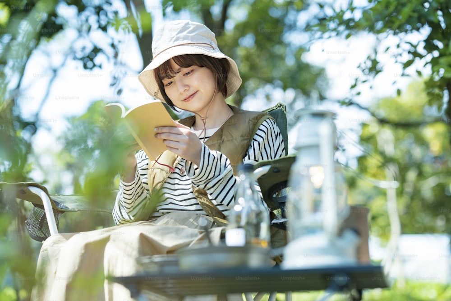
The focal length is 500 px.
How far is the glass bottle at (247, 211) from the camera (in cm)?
158.2
